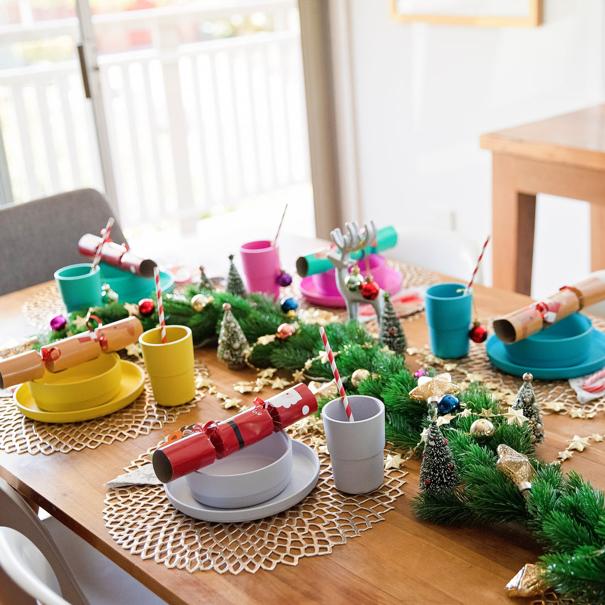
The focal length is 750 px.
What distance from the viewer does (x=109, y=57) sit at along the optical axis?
4340 mm

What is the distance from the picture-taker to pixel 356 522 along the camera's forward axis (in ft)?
2.69

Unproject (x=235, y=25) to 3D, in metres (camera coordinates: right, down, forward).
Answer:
(-0.55, -2.29, 6.18)

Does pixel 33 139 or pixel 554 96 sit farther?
pixel 33 139

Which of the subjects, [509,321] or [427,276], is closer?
[509,321]

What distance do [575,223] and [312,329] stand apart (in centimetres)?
181

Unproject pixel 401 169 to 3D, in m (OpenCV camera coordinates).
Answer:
(0.44, -0.59, 3.33)

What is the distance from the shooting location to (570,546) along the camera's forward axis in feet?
2.24

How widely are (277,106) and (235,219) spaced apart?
80 cm

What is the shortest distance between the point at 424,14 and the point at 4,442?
2478mm

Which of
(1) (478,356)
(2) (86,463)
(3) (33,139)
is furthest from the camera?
(3) (33,139)

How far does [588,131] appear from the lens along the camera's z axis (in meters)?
2.11

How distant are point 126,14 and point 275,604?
4.22 metres

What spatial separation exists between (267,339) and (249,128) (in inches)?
149

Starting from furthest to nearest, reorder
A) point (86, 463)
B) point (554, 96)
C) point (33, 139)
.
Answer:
point (33, 139) > point (554, 96) > point (86, 463)

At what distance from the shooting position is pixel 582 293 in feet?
3.81

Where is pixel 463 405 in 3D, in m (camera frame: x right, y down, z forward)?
(0.21, 0.13, 0.96)

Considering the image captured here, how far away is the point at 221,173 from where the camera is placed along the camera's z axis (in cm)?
480

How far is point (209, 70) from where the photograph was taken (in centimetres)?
459

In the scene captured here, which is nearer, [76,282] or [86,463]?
[86,463]

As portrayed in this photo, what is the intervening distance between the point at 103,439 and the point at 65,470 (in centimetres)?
8

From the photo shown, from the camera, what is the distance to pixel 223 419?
1080mm

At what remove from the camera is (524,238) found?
2.30 meters
